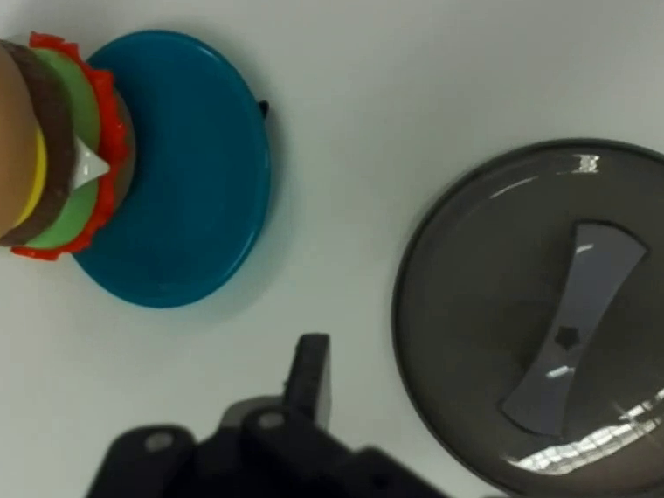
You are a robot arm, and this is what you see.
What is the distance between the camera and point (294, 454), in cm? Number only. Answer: 10.4
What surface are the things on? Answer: They are on a plain, whitish surface.
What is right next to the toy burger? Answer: A teal-blue round disc.
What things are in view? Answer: A toy burger, a teal-blue disc, a dark round lid-like object with a grey strip, and part of a black gripper.
